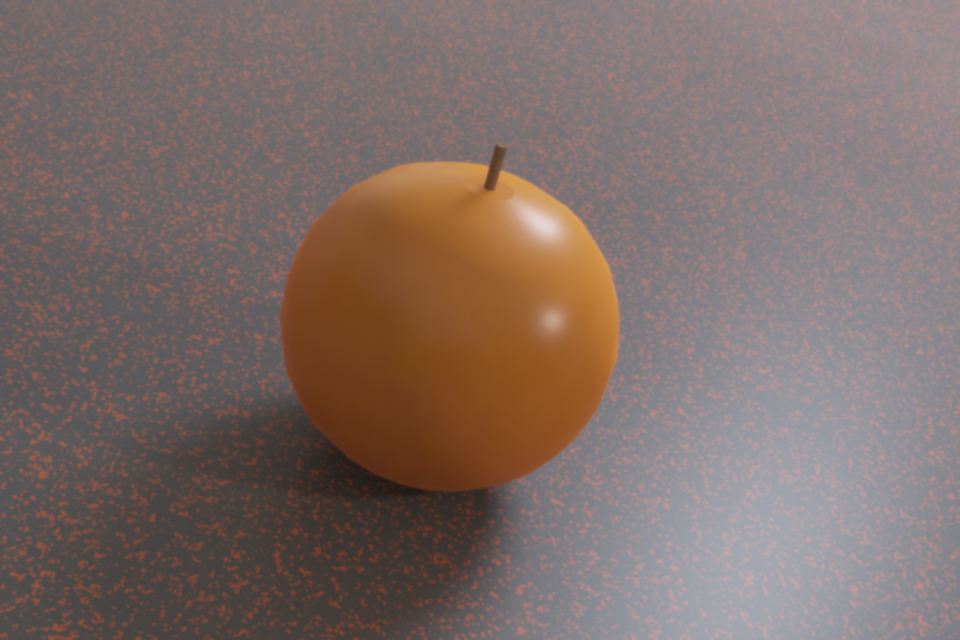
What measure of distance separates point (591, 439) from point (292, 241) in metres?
0.108

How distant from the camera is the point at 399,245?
27.7 cm

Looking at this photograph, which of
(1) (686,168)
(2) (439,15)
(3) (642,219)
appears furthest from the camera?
(2) (439,15)

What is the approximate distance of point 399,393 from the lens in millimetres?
275

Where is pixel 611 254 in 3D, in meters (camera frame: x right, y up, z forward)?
(0.042, 0.021, 0.440)

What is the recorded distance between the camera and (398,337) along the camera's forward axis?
0.272 m

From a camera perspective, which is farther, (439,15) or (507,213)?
(439,15)

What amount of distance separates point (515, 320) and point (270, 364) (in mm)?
88

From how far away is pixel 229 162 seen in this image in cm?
42.7

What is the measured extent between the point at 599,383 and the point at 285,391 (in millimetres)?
81

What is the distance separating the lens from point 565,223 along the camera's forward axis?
294 mm

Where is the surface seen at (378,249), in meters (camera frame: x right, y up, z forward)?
(-0.020, 0.014, 0.278)

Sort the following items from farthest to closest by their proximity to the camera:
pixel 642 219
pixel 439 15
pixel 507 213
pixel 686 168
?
pixel 439 15 → pixel 686 168 → pixel 642 219 → pixel 507 213

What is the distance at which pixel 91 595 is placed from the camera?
0.260 m

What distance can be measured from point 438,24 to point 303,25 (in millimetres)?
67

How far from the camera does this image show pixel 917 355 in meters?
0.434

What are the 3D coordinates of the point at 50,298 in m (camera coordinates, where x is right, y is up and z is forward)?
(-0.105, 0.005, 0.339)

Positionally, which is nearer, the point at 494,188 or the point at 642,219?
the point at 494,188

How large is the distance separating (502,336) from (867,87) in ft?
1.475

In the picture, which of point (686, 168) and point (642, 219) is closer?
point (642, 219)

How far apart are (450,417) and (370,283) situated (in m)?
0.031

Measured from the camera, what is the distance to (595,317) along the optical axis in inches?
11.32

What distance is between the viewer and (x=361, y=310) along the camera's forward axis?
275 millimetres
